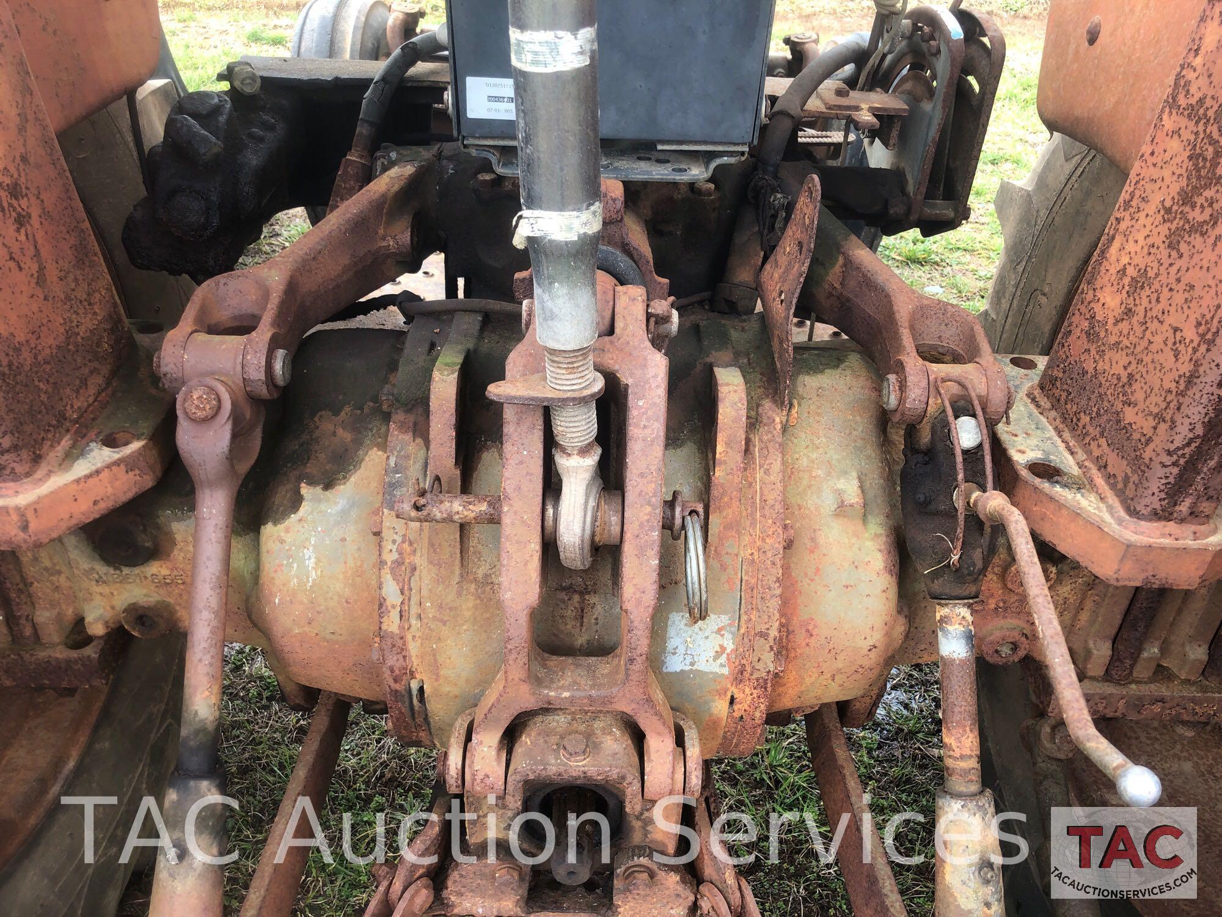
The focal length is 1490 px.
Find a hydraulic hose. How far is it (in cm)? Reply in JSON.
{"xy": [377, 112], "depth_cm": 154.5}
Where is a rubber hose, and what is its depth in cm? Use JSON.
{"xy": [800, 99], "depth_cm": 148.4}
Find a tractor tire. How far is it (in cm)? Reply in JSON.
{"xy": [1046, 243], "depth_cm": 158.7}
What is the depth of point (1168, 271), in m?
1.119
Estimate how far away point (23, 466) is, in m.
1.137
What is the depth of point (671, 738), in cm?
114.1
